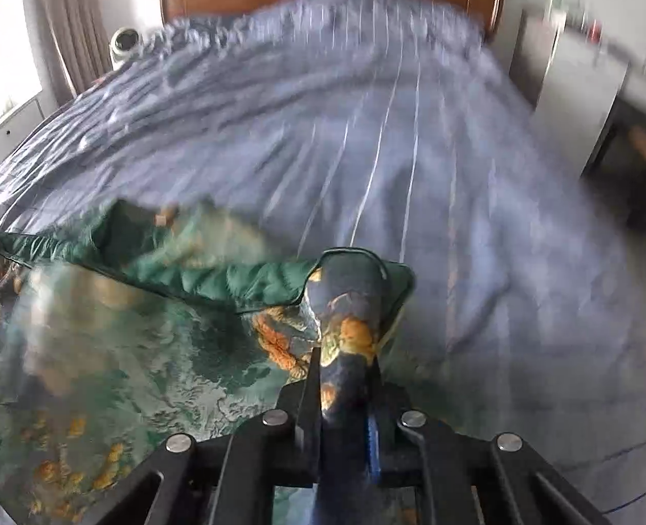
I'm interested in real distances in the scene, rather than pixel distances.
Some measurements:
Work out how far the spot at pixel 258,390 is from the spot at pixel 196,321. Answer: 6.5 cm
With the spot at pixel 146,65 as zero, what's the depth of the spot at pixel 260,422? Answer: -84.6 cm
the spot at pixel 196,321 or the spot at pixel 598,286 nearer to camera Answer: the spot at pixel 196,321
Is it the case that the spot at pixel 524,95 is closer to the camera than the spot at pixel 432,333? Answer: no
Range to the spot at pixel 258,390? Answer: 17.9 cm
